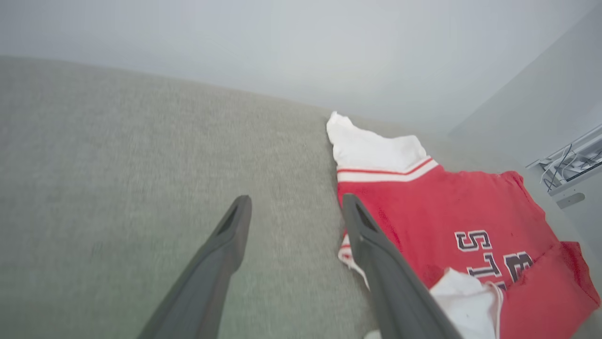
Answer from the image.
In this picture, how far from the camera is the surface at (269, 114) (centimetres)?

Maybe 28.0 centimetres.

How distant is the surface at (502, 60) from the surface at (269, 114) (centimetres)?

Close to 63.8 centimetres.

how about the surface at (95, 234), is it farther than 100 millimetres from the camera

Yep

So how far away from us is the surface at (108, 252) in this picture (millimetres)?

Roughly 138 millimetres.

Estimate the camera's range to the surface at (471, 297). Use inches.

Somewhere near 7.2 inches.

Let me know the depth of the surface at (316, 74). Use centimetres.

Close to 46.9 centimetres.

